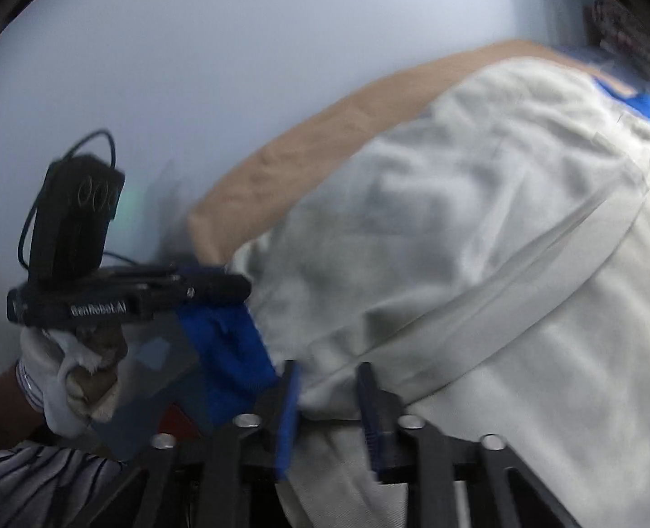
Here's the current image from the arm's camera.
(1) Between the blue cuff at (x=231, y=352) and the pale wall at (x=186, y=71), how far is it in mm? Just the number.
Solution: 302
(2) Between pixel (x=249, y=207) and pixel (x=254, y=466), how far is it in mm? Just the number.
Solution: 241
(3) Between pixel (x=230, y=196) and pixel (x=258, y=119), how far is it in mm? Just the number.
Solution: 124
